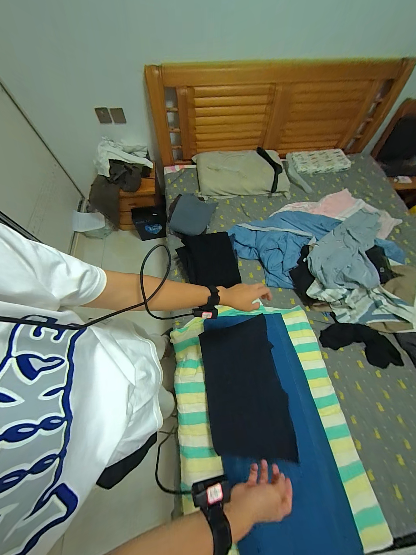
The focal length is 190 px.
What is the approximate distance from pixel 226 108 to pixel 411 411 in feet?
7.285

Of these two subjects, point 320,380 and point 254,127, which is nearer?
point 320,380

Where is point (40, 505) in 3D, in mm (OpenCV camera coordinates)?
(-178, 243, 199)

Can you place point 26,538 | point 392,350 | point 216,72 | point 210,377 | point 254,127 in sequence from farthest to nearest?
1. point 254,127
2. point 216,72
3. point 392,350
4. point 210,377
5. point 26,538

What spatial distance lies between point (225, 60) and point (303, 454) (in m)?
2.155

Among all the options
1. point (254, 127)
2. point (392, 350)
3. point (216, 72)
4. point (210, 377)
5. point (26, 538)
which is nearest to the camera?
point (26, 538)

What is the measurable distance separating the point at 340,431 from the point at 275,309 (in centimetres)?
58.0

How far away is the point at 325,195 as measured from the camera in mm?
1606

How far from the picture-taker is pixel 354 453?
2.435 ft

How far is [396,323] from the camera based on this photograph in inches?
42.87

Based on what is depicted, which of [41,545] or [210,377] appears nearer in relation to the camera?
[41,545]

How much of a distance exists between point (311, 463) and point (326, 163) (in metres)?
2.145

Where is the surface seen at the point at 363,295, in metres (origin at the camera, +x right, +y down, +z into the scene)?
(0.926, 0.106, 1.110)

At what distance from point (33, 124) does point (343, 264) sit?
2.581 m

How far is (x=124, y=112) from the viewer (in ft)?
4.891

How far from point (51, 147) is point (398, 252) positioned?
3.001 metres

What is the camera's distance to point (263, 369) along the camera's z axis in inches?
30.59

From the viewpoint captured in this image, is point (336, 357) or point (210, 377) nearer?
point (210, 377)

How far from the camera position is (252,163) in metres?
1.580

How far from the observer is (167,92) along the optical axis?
1329 mm

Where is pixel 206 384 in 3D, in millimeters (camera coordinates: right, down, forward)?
(-5, 469, 820)

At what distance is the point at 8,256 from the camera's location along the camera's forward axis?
0.199 meters

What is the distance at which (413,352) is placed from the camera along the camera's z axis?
1083 mm
